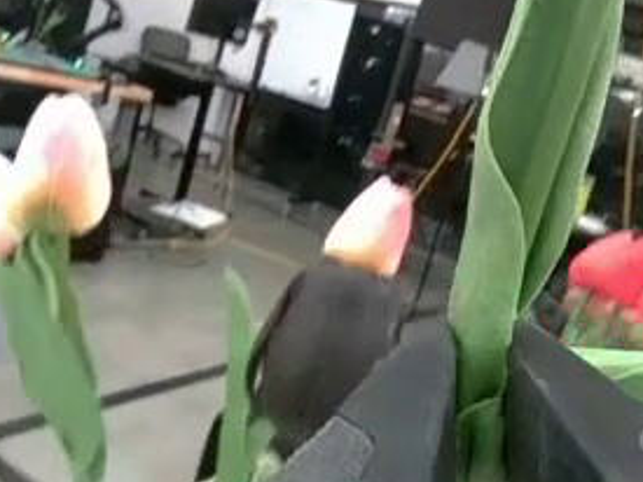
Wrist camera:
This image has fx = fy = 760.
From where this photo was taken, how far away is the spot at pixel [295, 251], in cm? Approximately 497cm.
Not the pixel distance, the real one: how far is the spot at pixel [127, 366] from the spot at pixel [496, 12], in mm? Approximately 3615mm.
